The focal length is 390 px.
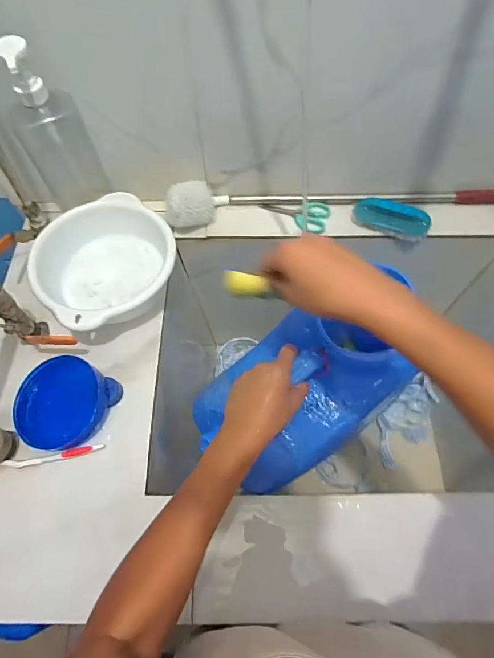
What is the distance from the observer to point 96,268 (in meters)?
0.604

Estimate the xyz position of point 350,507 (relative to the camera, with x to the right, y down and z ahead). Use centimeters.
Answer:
(12.9, 22.2, 48.8)

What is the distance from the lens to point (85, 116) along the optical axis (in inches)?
21.74

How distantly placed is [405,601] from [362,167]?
60.9 centimetres

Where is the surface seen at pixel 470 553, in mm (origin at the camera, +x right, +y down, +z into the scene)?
(255, 255, 445)

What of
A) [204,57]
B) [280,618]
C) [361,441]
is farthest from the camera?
[361,441]

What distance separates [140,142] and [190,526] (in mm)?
530

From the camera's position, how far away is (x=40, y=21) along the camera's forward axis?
0.467 meters

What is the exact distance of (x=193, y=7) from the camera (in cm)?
44.6

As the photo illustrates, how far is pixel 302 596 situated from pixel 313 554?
4.5 cm

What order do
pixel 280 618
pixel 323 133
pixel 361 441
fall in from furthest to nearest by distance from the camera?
pixel 361 441, pixel 323 133, pixel 280 618

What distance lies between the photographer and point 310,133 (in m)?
0.594

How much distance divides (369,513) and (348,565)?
6.5 centimetres

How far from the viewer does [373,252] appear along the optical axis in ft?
2.353

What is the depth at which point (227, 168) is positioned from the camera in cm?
64.6

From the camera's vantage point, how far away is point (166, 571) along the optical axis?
33.5 centimetres

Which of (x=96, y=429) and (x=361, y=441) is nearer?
(x=96, y=429)

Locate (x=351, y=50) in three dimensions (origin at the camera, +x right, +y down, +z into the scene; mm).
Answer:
(135, -360, 505)

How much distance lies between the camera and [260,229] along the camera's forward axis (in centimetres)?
68.8

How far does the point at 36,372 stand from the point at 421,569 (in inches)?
21.20

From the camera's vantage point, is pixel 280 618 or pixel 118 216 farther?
pixel 118 216

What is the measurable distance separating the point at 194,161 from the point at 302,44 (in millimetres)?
225

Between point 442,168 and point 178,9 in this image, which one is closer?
point 178,9
